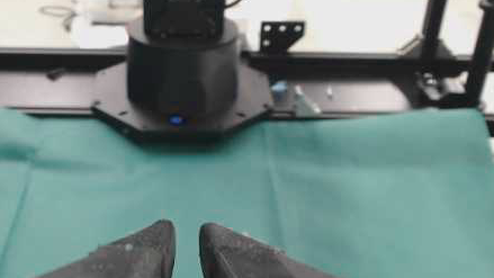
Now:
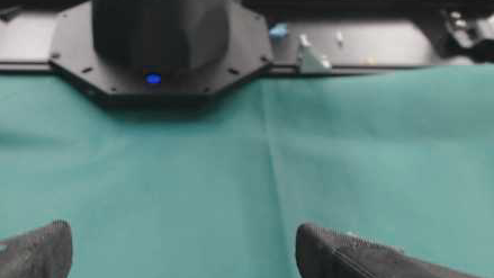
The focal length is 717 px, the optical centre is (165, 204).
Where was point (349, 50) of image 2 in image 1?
[337, 101]
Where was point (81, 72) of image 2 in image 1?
[118, 114]
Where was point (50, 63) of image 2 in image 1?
[92, 109]
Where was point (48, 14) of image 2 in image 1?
[87, 74]
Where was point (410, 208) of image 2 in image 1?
[383, 216]
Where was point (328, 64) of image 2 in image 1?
[318, 110]
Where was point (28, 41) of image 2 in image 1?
[72, 93]
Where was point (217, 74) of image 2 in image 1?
[228, 116]
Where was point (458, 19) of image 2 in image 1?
[429, 79]
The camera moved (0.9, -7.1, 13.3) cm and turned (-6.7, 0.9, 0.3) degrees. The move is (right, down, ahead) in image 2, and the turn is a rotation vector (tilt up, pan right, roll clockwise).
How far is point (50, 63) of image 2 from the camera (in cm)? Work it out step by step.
Match in image 1: (92, 109)
Lens distortion: small
Corrected for the turn = (92, 109) rotated by (6.7, -0.9, -0.3) degrees = (78, 22)
Parallax in y = 22 − 63 = -41 px
Pixels from centre = 22 − 204 = -182 px
Depth = (focal length × move down − pixels from centre × move ahead) ÷ parallax = (717 × (-7.1) − (-182) × 13.3) ÷ (-41) = (-5090.7 − (-2420.6)) ÷ (-41) = -2670.1 ÷ (-41) = 65.1 cm
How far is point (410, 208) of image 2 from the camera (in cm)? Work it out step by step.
Match in image 1: (383, 216)
Lens distortion: small
Corrected for the turn = (383, 216) rotated by (6.7, -0.9, -0.3) degrees = (372, 131)
Parallax in y = 131 − 208 = -77 px
Pixels from centre = 131 − 204 = -73 px
Depth = (focal length × move down − pixels from centre × move ahead) ÷ parallax = (717 × (-7.1) − (-73) × 13.3) ÷ (-77) = (-5090.7 − (-970.9)) ÷ (-77) = -4119.8 ÷ (-77) = 53.5 cm
